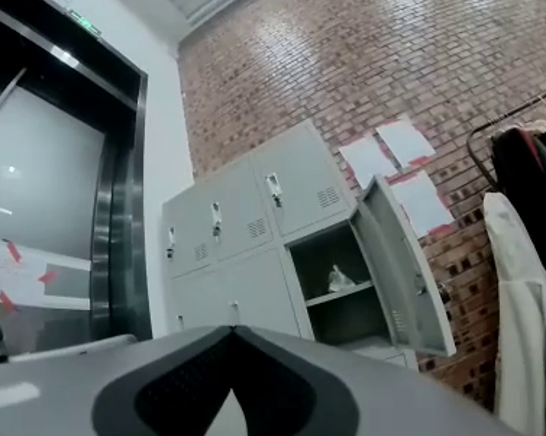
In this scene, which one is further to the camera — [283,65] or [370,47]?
[283,65]

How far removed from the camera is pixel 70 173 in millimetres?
870

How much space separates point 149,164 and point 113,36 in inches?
65.36

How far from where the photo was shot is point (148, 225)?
1.023 meters

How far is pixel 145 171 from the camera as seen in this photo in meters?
1.170

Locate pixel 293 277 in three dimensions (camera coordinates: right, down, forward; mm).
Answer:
(72, 203, 742)

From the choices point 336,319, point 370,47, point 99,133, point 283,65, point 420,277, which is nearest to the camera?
point 420,277

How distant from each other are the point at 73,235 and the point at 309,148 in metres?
1.165

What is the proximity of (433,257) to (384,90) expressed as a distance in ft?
3.268

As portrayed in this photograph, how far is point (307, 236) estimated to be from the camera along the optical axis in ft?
2.528

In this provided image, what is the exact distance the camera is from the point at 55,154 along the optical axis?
0.813m

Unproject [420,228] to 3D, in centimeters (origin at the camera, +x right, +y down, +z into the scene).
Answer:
(70.3, 4.5, 97.2)

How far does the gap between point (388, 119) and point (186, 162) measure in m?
1.470

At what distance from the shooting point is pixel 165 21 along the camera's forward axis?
96.95 inches

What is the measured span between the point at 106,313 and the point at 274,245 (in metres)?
0.858

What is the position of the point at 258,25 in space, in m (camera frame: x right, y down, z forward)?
(-0.074, -2.111, 1.956)

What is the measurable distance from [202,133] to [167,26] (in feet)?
8.467

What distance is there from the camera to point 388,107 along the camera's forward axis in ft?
3.868

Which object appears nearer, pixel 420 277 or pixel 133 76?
pixel 420 277

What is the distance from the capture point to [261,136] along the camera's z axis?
151.1 centimetres

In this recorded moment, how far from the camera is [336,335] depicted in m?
0.914

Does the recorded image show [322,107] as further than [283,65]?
No

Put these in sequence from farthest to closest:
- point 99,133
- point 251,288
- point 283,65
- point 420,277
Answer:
point 283,65 > point 99,133 > point 251,288 > point 420,277
